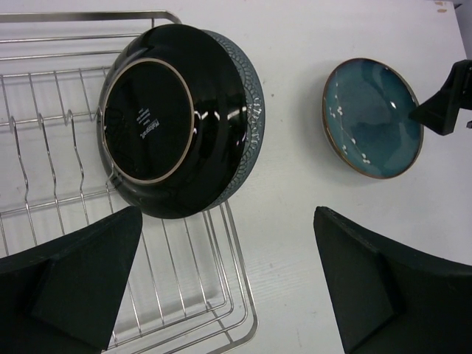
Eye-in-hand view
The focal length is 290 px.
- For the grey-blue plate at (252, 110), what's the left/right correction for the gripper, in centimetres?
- 2.0 centimetres right.
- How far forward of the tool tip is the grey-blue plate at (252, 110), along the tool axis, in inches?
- 5.6 inches.
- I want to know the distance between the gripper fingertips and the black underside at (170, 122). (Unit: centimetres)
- 16.4 centimetres.
